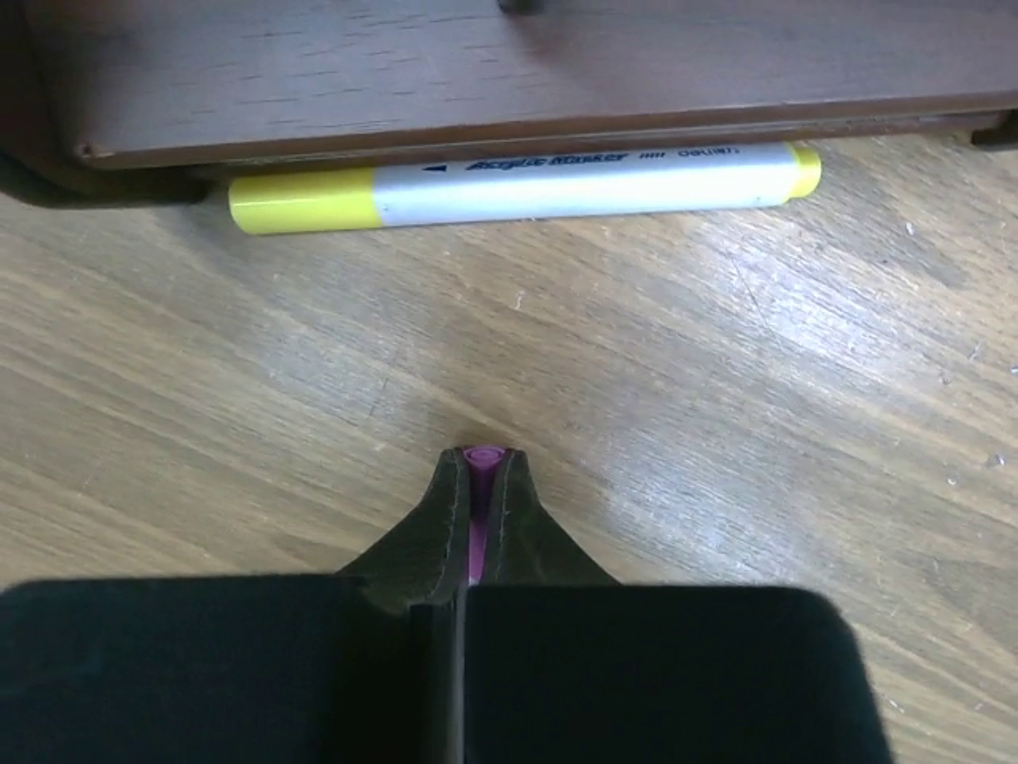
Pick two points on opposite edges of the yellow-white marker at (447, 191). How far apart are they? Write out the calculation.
Real size ≈ 12.1 cm
Edge pixels: (231, 204), (820, 171)
Size in the image = √((820 - 231)² + (204 - 171)²) = 590 px
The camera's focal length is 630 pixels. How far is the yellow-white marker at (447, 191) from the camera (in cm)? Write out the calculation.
Depth = focal length × real size / size in the image = 630 × 12.1 / 590 = 12.9 cm
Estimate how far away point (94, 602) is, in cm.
3.4
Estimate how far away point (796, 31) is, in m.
0.091
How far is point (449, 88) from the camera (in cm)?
9.2
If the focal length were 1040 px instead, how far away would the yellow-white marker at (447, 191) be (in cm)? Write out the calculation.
Depth = focal length × real size / size in the image = 1040 × 12.1 / 590 = 21.3 cm
